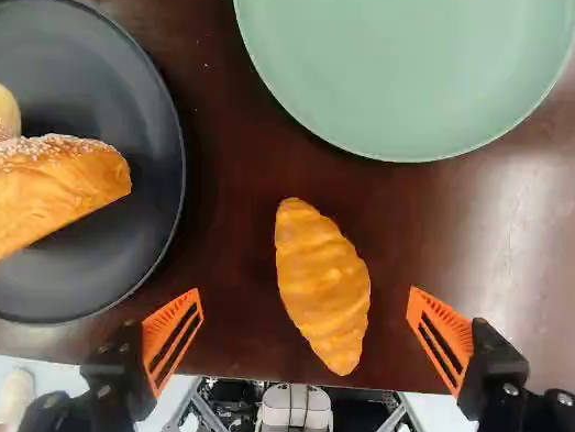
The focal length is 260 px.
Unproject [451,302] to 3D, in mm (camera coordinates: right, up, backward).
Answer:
(144, -76, -215)

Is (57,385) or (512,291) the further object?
(57,385)

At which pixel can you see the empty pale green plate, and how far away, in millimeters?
[409,55], 208 millimeters

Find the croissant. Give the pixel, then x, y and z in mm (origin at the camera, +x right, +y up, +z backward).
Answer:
(322,287), at (24, -49, -175)

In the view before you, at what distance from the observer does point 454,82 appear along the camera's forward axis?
0.675 ft

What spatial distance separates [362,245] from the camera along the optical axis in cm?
21.9

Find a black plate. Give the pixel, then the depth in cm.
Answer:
(86, 263), 22.6 cm

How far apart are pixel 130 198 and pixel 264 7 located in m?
0.179

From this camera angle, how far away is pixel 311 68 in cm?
21.1

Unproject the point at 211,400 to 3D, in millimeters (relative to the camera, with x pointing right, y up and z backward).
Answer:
(-192, -465, -625)

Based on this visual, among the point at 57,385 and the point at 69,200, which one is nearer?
the point at 69,200

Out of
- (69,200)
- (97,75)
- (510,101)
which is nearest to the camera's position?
(69,200)

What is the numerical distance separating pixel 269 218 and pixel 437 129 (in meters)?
0.150

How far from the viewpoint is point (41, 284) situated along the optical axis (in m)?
0.228

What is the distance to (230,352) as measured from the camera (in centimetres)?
22.7

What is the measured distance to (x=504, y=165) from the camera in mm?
210

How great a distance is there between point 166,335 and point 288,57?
206 mm

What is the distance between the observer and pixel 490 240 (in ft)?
0.697

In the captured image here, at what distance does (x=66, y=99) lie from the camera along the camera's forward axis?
0.746 feet

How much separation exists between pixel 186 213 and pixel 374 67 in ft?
0.624
